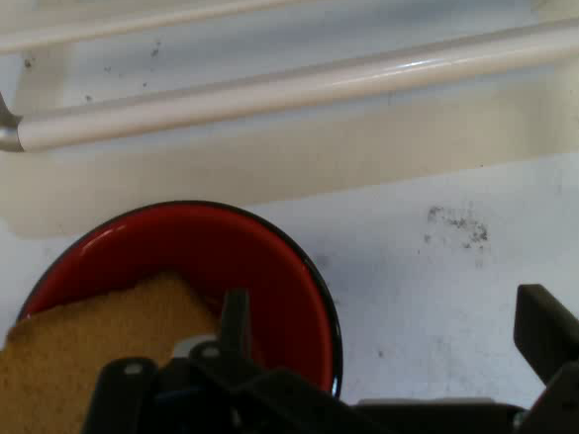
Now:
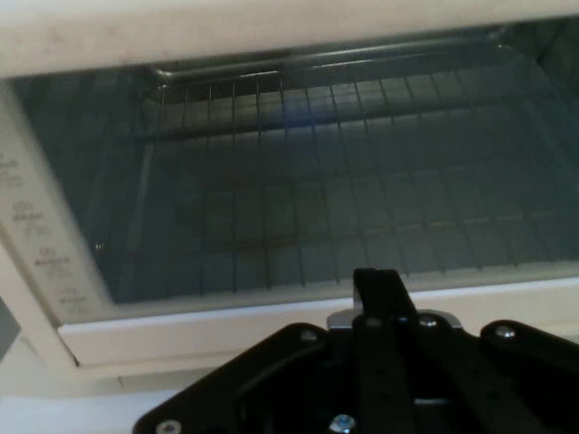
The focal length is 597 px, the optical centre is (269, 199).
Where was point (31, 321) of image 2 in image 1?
out of view
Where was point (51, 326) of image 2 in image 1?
out of view
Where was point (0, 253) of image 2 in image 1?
out of view
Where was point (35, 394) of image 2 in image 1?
out of view
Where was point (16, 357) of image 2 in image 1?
out of view
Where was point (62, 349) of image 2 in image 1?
out of view
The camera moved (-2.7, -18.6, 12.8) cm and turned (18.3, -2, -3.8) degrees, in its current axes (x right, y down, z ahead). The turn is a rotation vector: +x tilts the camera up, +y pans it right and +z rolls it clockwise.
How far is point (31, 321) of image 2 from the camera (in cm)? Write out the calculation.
Match in image 1: out of view, so can't triangulate
Depth by eye: about 34.5 cm
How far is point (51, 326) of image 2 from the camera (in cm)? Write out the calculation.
Match in image 1: out of view, so can't triangulate
Depth by eye: about 34.4 cm
